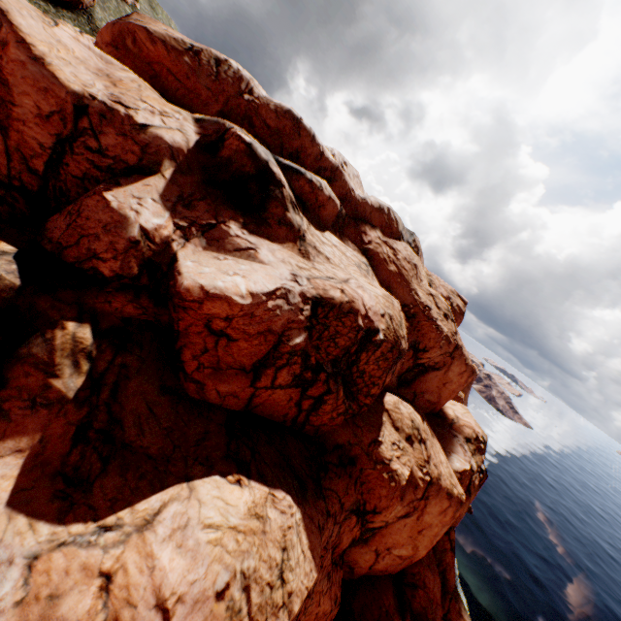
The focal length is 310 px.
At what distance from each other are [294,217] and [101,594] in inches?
790

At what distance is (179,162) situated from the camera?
18.8 metres

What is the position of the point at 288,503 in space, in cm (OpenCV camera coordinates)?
(-94, 827, 1334)

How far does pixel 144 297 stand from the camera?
48.9 ft

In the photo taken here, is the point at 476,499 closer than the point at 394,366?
No

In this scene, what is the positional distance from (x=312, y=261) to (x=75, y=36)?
749 inches

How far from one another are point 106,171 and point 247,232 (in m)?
7.96

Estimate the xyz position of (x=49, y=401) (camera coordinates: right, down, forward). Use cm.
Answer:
(-970, 337, 1152)

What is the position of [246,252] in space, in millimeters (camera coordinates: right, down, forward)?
(-3732, -3390, 18234)

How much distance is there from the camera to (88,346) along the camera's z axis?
42.7 ft

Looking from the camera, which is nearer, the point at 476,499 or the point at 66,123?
the point at 66,123

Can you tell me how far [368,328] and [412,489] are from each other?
1261 cm

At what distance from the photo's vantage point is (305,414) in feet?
60.7

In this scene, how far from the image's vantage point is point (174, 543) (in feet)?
33.1

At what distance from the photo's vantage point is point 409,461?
22234mm

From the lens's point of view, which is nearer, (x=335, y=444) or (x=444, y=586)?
(x=335, y=444)

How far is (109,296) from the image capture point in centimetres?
1428

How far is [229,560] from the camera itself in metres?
10.7

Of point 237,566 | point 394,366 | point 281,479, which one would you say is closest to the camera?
point 237,566

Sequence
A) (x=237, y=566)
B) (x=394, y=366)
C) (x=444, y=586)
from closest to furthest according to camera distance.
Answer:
(x=237, y=566) < (x=394, y=366) < (x=444, y=586)

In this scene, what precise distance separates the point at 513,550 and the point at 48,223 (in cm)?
7238

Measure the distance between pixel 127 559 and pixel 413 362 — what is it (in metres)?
27.7

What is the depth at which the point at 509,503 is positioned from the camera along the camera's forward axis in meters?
64.8
